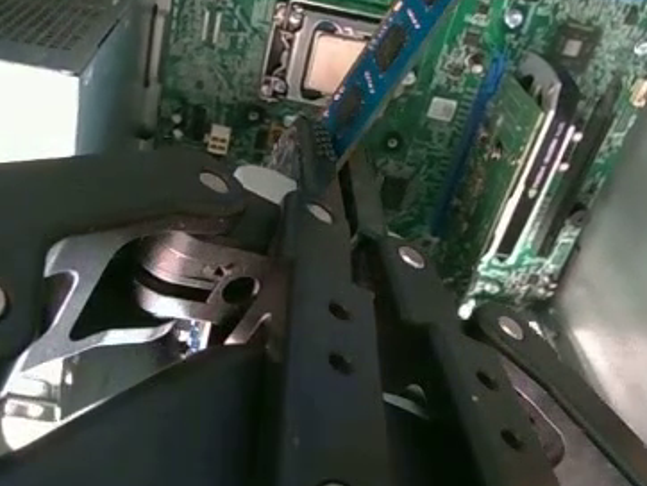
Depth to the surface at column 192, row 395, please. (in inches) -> 3.2in
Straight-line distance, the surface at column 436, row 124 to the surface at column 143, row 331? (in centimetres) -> 28.4cm
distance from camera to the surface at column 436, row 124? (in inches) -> 14.6in
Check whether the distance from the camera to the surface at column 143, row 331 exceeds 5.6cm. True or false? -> true
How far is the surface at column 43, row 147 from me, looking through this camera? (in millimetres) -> 217mm
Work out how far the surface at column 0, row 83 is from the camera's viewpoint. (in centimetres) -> 20.5cm
